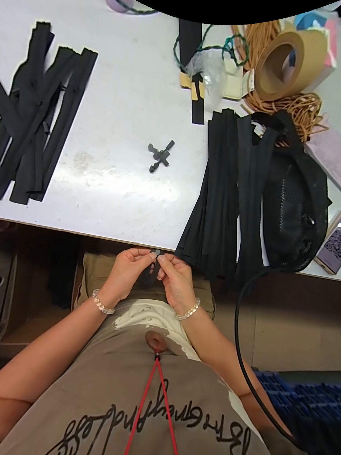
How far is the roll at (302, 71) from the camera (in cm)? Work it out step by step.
Opposite edges: (257, 65), (324, 65)
Physical size ≈ 15.1 cm
Size in the image = 324 - 257 = 67 px
Focal length ≈ 150 px
Depth = focal length * physical size / size in the image = 150 * 15.1 / 67 = 33.8 cm
